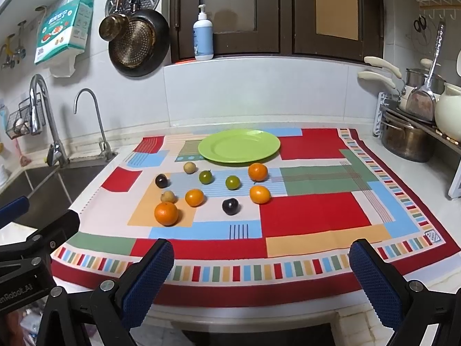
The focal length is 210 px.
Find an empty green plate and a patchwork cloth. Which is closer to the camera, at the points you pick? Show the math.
Empty green plate: pixel (238, 145), depth: about 59.0 cm
Patchwork cloth: pixel (314, 215), depth: about 35.0 cm
Comparison: 35.0 < 59.0
Answer: patchwork cloth
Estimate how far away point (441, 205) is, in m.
0.351
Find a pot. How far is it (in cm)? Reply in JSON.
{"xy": [405, 141], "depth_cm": 52.1}
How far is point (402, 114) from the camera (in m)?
0.514
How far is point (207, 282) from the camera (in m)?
0.240
